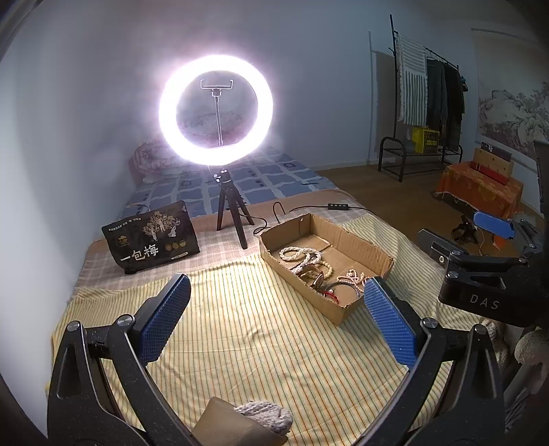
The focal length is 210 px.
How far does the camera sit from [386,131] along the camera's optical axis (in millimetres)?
2076

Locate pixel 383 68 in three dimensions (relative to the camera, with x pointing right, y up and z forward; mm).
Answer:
(1205, 1637, 1692)

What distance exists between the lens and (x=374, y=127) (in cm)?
201.5

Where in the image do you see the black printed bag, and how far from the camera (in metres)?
[151, 237], 0.461 metres

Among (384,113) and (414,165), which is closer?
(384,113)

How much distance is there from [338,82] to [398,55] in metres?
0.705

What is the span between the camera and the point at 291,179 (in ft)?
3.297

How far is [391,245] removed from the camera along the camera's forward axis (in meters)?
0.492

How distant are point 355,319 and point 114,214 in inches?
39.80

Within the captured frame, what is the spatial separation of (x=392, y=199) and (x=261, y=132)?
1367 millimetres

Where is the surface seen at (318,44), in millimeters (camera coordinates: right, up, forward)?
(403, 1576, 1429)

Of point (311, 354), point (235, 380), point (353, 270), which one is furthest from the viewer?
point (353, 270)

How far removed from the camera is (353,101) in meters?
1.815

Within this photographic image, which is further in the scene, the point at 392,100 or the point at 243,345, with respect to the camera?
the point at 392,100

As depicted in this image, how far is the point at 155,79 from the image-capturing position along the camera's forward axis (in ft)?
3.914

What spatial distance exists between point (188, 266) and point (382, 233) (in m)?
0.527

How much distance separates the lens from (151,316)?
0.069m

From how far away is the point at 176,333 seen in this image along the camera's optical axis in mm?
319
